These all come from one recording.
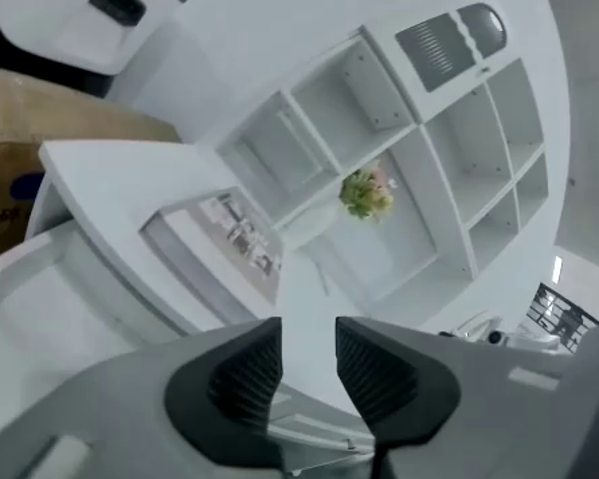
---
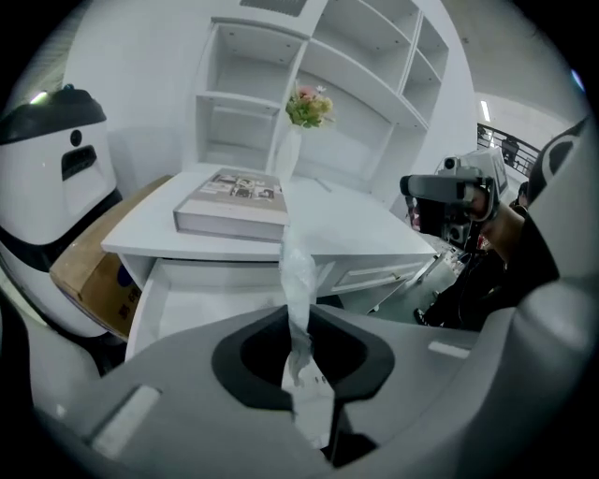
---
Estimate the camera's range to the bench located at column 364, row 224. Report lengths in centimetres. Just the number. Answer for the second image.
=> 42.1
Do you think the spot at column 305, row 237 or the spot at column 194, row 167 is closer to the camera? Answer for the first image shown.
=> spot at column 194, row 167
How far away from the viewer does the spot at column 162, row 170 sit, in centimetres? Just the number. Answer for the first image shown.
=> 27.3
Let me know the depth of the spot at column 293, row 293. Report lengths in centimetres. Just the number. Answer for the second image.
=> 9.5
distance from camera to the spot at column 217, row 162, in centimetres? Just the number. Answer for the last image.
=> 57.0
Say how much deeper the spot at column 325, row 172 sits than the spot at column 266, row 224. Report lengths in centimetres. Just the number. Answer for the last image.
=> 57.1
